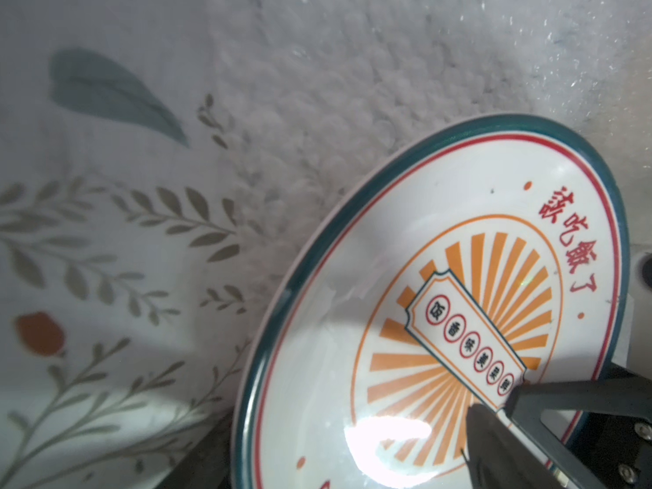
**Question:** What is the depth gap between the gripper fingertips and the plate seen at (452, 291), along the approach direction only?
**Answer:** 1.2 inches

**Question:** lateral offset of the plate seen at (452, 291) from the gripper fingers?
**Answer:** Right: 1.3 inches

**Question:** For the plate seen at (452, 291), give the up-or-down offset from the gripper's boresight in the wrist image.
**Answer:** Up: 1.0 inches

